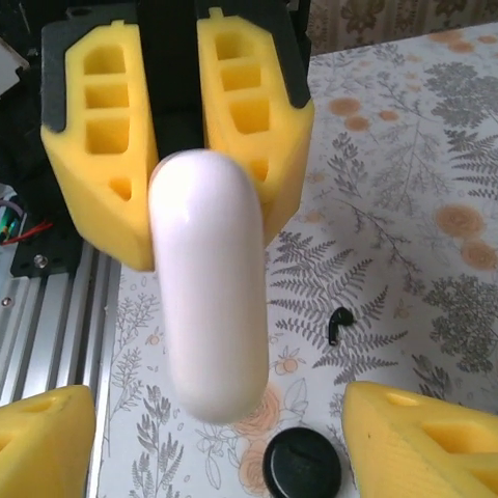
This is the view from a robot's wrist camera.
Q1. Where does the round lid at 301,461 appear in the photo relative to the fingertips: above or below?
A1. below

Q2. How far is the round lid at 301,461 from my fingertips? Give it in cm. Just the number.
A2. 19.8

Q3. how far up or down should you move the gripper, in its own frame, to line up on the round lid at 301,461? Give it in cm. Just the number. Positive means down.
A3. 15.9

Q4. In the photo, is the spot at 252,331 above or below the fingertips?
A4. above

